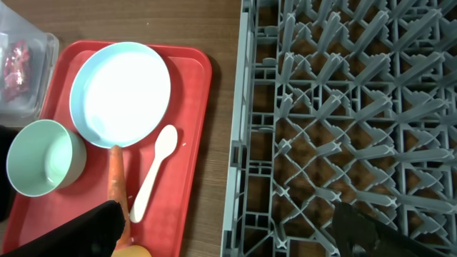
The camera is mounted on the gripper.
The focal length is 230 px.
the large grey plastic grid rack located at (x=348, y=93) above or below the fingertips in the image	Above.
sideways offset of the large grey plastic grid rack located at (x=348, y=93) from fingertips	Right 0.173 meters.
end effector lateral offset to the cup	Left 0.316 meters.
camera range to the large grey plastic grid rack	0.330 meters.
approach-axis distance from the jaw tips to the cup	0.270 meters.
